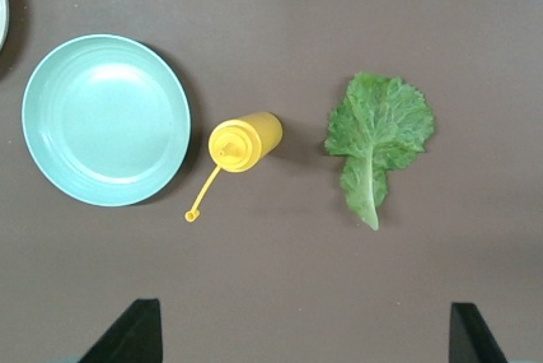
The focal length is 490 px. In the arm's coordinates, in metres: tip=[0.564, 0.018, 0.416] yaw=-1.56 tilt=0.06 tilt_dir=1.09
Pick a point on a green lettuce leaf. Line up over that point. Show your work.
Green lettuce leaf: pixel (380, 126)
Going straight down, the gripper lands at: (348, 156)
Gap right in the picture: about 0.036 m
Gap up in the picture: about 0.034 m
Picture right, in the arm's axes = (cos(yaw), sin(yaw)) = (cos(-1.56), sin(-1.56)) = (0.011, -1.000)
Picture up, in the arm's axes = (-sin(yaw), cos(yaw)) = (1.000, 0.011)
Move = gap right * picture right + gap up * picture up = 0.036 * (0.011, -1.000) + 0.034 * (1.000, 0.011) = (0.034, -0.036) m
Goal = tip + move = (0.564, 0.018) + (0.034, -0.036) = (0.598, -0.018) m
Distance to move = sqrt(0.034^2 + (-0.036)^2) = 0.050 m
Already lined up (within 0.02 m)? 0.050 >= 0.02, so no
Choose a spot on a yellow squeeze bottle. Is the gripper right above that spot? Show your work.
Yellow squeeze bottle: pixel (244, 139)
Going straight down, the gripper lands at: (348, 156)
Gap right in the picture: about -0.087 m
Gap up in the picture: about 0.032 m
Picture right, in the arm's axes = (cos(yaw), sin(yaw)) = (cos(-1.56), sin(-1.56)) = (0.011, -1.000)
Picture up, in the arm's axes = (-sin(yaw), cos(yaw)) = (1.000, 0.011)
Move = gap right * picture right + gap up * picture up = -0.087 * (0.011, -1.000) + 0.032 * (1.000, 0.011) = (0.031, 0.087) m
Goal = tip + move = (0.564, 0.018) + (0.031, 0.087) = (0.595, 0.105) m
Distance to move = sqrt(0.031^2 + 0.087^2) = 0.092 m
Lined up (within 0.02 m)? 0.092 >= 0.02, so no
